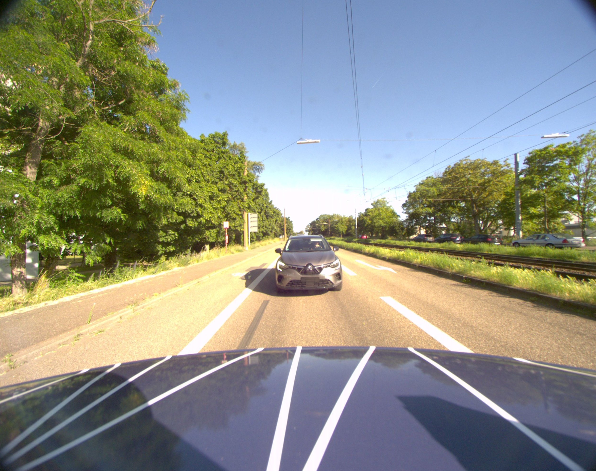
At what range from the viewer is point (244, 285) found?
7761 millimetres

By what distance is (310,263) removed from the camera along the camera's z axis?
5.56m

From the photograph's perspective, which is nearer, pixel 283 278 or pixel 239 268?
pixel 283 278

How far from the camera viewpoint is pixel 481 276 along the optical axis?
640cm

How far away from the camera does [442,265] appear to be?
8.03m

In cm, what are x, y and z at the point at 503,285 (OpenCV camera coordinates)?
(525, 127, 548)

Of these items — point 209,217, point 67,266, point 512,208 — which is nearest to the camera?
point 209,217

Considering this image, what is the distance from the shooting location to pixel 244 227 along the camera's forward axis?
2499cm

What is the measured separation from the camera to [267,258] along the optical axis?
55.8ft

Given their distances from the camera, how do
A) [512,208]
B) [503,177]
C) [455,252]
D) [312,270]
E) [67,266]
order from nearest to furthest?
[312,270] < [455,252] < [67,266] < [512,208] < [503,177]

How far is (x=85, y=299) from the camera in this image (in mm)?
6241

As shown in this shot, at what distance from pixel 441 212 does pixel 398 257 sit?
38613 millimetres

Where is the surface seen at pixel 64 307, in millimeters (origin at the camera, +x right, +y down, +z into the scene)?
(-5904, 1831, 5506)

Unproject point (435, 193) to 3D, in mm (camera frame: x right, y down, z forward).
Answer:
(26727, -8084, 42035)

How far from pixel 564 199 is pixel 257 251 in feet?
108

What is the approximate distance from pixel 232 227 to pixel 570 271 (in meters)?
22.6

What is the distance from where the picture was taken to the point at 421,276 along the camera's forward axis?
322 inches

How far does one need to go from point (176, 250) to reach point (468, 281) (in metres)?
14.5

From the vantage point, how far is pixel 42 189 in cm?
624

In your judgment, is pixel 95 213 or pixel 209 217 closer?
pixel 95 213

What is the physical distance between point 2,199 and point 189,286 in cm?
469

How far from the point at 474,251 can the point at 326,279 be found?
659 inches
